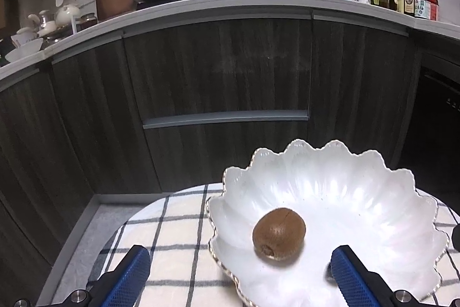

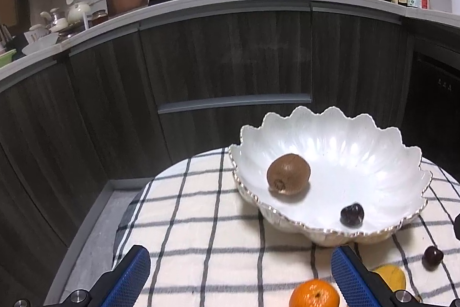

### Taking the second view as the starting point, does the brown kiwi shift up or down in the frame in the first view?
down

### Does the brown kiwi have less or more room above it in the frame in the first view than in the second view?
more

